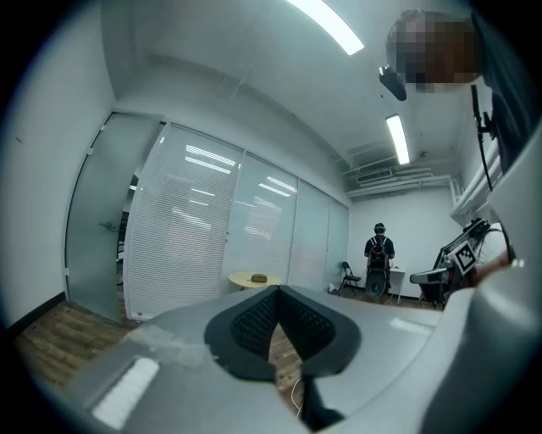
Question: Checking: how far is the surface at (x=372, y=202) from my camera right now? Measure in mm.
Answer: ~3259 mm

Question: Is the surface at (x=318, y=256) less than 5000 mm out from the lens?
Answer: yes

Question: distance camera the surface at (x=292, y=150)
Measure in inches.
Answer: ~94.5 in

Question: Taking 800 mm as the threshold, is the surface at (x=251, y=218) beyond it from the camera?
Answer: yes

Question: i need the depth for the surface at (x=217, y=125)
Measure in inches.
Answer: ~61.1 in

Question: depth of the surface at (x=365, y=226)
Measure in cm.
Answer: ~331.7 cm

